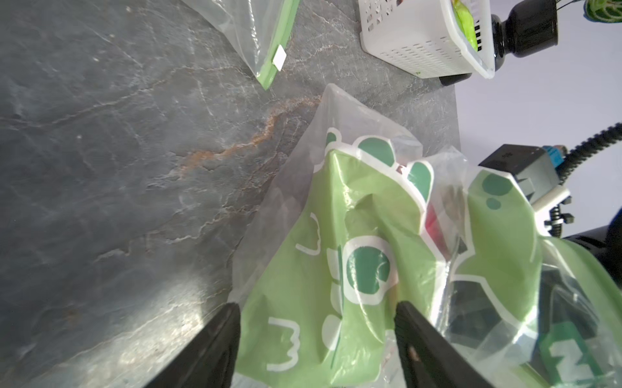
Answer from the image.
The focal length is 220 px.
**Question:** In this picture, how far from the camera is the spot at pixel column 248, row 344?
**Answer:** 11.1 centimetres

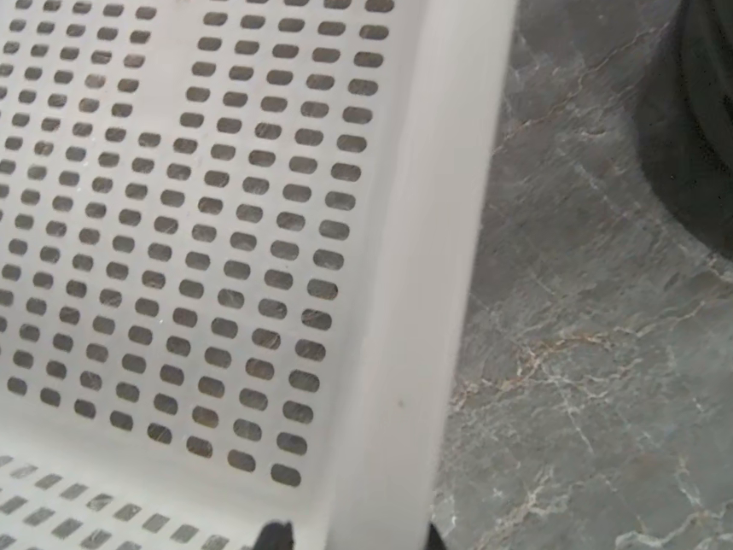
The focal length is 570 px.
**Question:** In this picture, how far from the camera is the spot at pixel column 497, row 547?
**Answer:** 18.0 centimetres

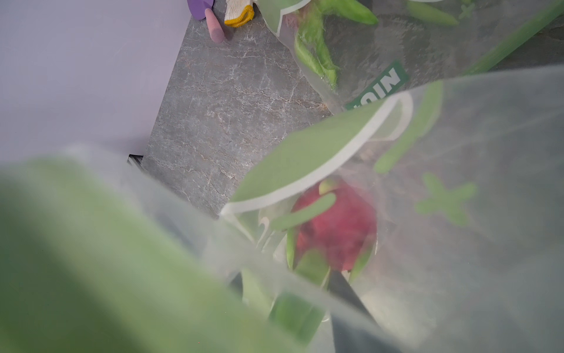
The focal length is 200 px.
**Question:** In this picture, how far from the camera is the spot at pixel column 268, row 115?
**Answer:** 33.9 centimetres

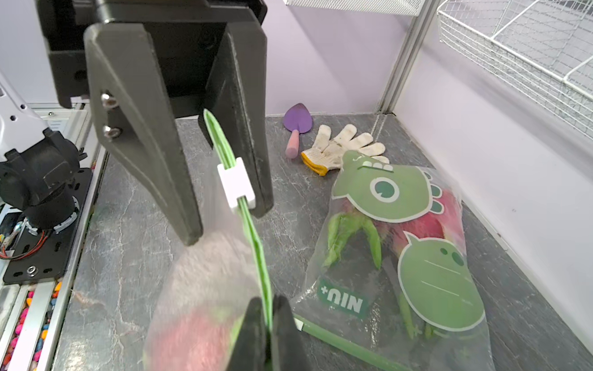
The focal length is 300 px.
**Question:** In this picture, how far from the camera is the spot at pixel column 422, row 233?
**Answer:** 45.5 centimetres

